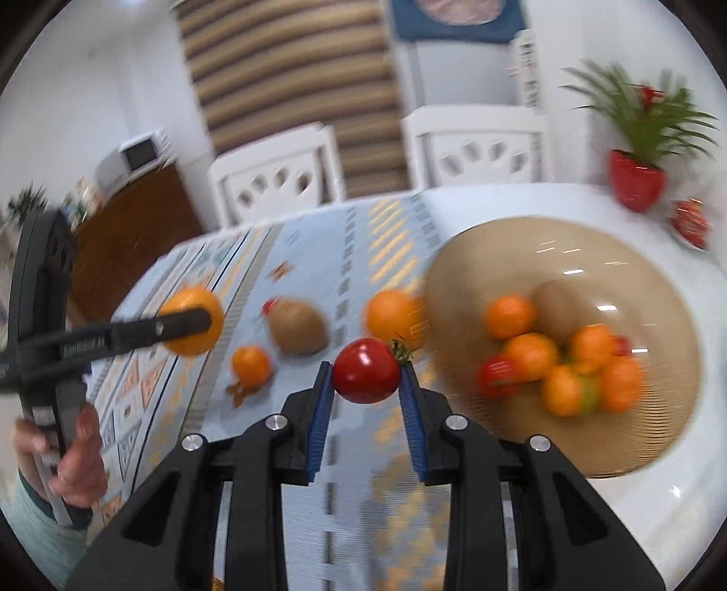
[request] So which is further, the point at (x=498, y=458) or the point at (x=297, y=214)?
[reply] The point at (x=297, y=214)
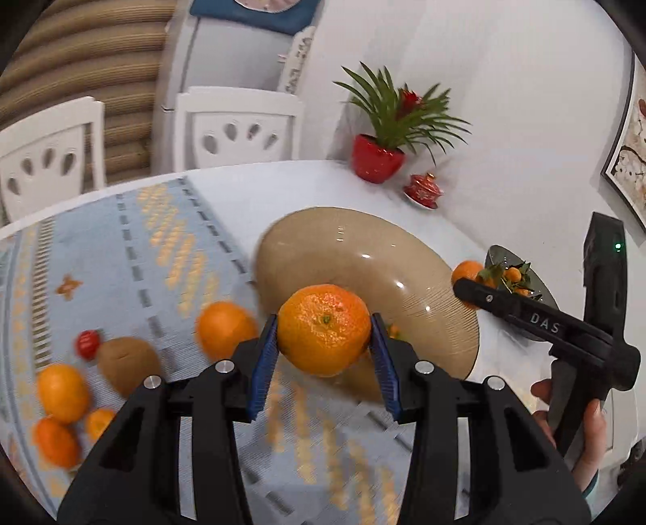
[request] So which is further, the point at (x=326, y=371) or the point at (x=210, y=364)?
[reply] The point at (x=210, y=364)
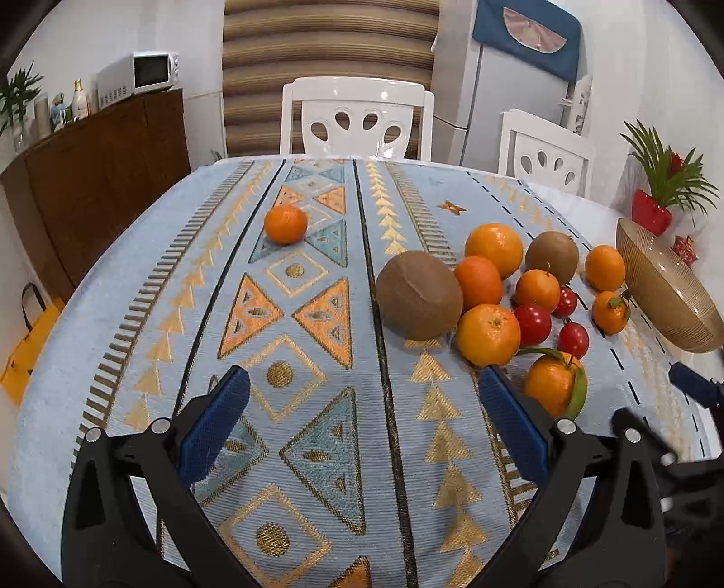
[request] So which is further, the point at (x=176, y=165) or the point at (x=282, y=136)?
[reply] The point at (x=176, y=165)
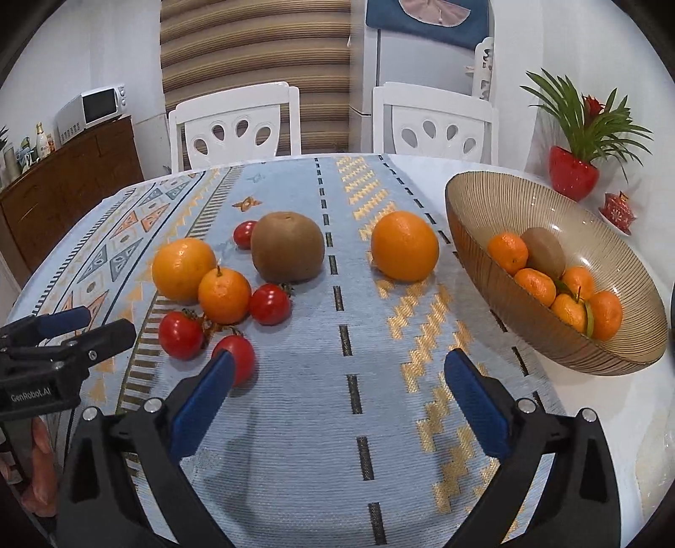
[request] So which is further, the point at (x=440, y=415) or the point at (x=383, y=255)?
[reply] The point at (x=383, y=255)
